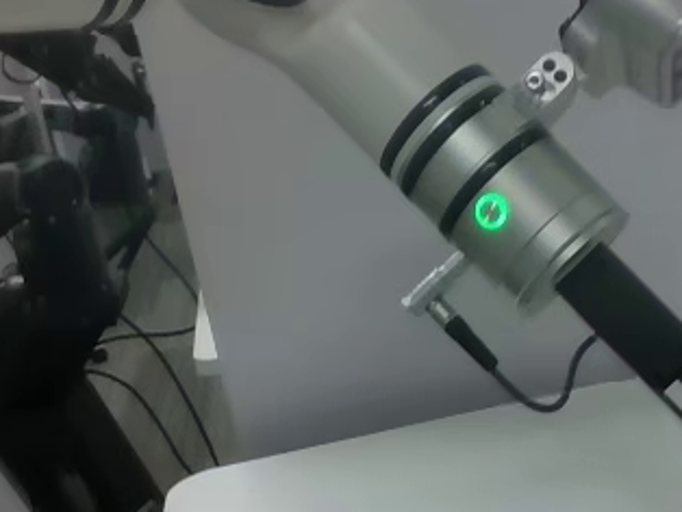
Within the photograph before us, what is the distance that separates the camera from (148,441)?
2.055 meters

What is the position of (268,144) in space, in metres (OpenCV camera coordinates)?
(-0.043, -0.066, 0.798)

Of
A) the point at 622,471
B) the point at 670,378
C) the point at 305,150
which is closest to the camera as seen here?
the point at 670,378

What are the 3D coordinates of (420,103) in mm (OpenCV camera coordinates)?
(29, -56, 487)

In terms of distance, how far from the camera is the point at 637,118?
0.790m

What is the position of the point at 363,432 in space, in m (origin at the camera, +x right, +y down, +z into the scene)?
(0.014, 0.115, 0.848)

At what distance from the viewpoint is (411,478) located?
73.9 cm

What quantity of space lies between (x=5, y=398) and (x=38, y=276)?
0.903 ft

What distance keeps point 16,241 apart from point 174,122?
2.969 ft

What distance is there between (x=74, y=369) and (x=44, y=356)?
65 millimetres

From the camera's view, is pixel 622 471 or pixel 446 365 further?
pixel 446 365

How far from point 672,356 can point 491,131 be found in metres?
0.105

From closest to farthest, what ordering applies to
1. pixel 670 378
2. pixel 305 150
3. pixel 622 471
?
1. pixel 670 378
2. pixel 622 471
3. pixel 305 150

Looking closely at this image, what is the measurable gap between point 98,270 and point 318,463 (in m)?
0.922

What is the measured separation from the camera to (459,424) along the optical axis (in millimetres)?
804

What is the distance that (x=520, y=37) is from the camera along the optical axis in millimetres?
775

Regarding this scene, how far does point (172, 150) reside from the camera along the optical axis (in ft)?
2.630

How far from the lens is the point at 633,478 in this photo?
674mm

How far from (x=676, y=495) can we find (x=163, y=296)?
5.025ft

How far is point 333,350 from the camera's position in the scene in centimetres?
83.4

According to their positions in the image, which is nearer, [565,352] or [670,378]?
[670,378]

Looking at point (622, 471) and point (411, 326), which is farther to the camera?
point (411, 326)

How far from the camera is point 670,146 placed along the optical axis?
0.795m
